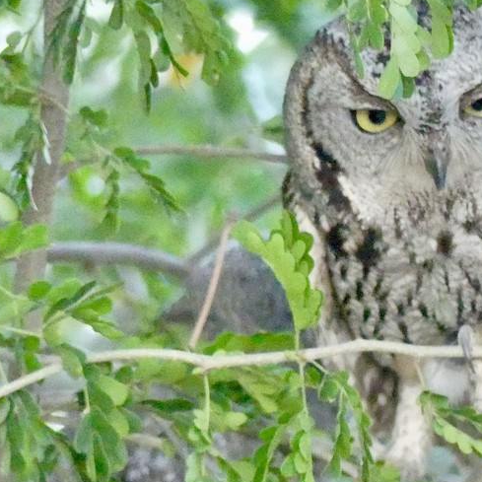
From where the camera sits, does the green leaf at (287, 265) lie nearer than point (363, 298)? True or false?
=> True
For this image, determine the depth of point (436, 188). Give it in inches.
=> Approximately 38.5 in
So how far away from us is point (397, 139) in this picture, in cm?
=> Approximately 98.3 cm
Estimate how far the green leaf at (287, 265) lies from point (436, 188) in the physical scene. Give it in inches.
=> Approximately 8.4 in
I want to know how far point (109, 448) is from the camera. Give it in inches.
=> Approximately 31.1 in
